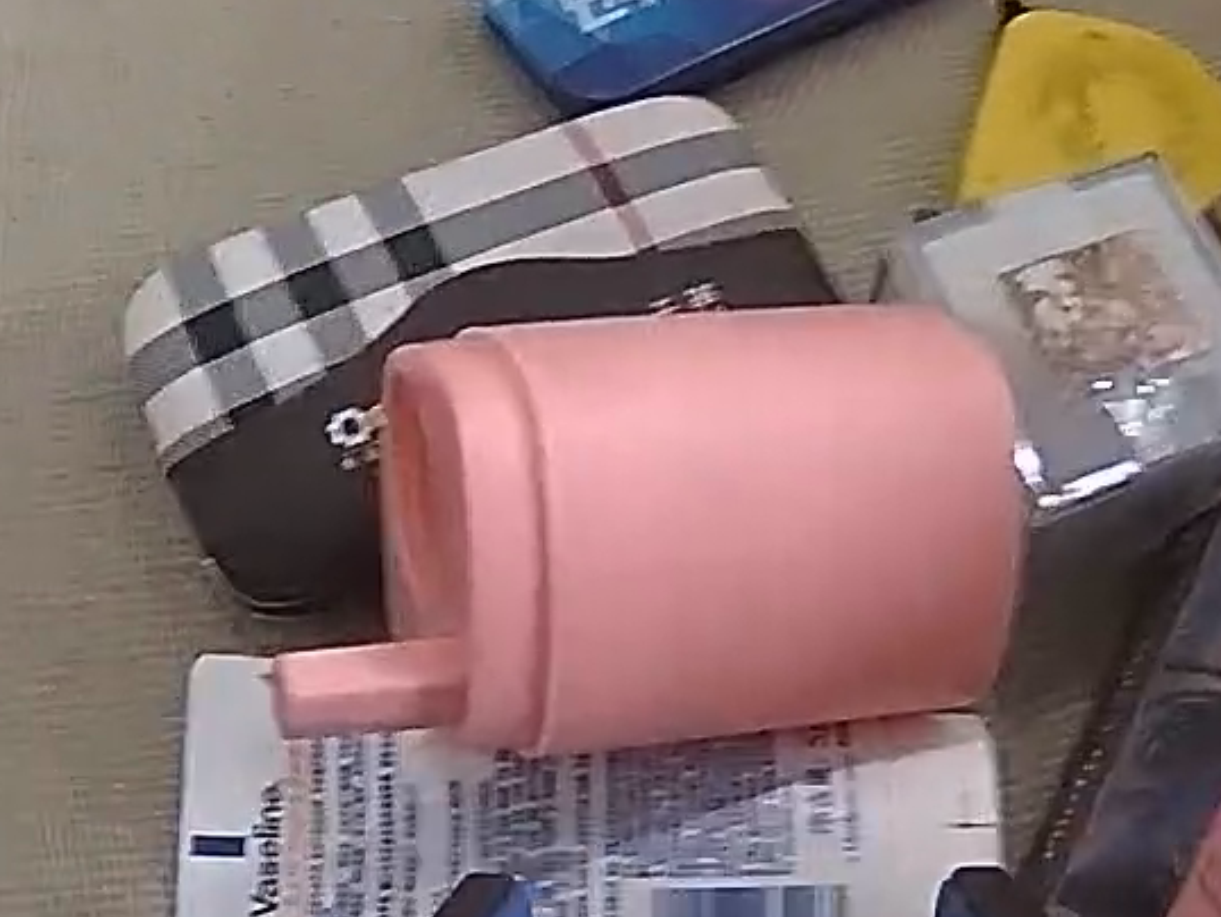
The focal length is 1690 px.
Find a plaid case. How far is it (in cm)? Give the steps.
Position in the image: (405, 262)
Opposite edges: (175, 499), (741, 129)
Span in the image = √((741 - 175)² + (499 - 129)²) = 676 px
True span ≈ 10.1 cm
Depth = focal length × true span / span in the image = 1690 × 10.1 / 676 = 25.2 cm
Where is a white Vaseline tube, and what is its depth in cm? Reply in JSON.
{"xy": [588, 863], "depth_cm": 21.4}
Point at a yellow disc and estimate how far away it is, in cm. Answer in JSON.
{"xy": [1085, 96], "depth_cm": 27.2}
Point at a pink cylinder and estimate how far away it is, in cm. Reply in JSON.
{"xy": [700, 539], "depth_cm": 19.0}
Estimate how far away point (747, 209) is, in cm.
24.7
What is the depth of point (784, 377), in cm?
19.6
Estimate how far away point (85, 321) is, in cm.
25.2
